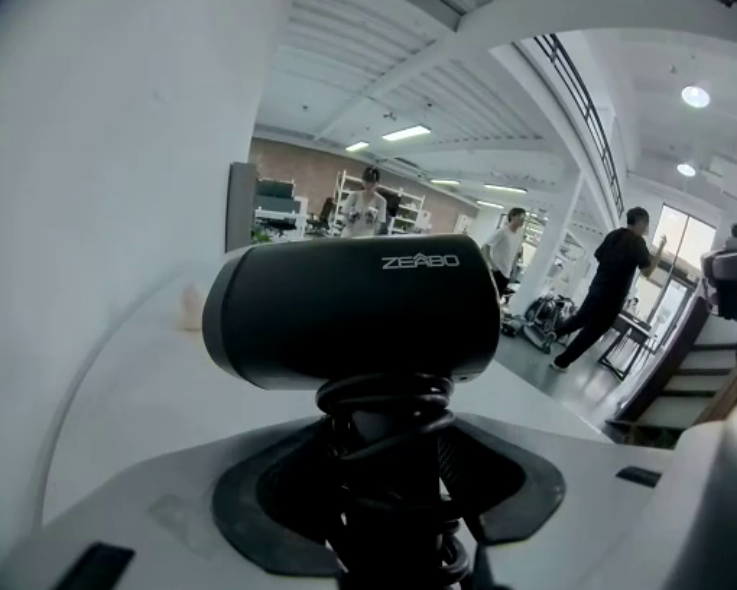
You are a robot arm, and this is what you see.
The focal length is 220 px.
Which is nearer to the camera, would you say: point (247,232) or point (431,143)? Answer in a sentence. It looks like point (247,232) is nearer.
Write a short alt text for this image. Black ZEABO device in front of a busy, bright workspace.
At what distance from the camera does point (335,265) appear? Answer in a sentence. I'd estimate 3.8 inches.
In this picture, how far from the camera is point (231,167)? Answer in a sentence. I'd estimate 38.4 inches.
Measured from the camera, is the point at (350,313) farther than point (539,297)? no
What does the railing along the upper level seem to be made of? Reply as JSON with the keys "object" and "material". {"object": "railing", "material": "metal"}
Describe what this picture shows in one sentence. A wide-angle view shows a black cylindrical device marked ZEABO on a cable-wrapped black stand, with three people in a bright, high-ceilinged workspace behind it.
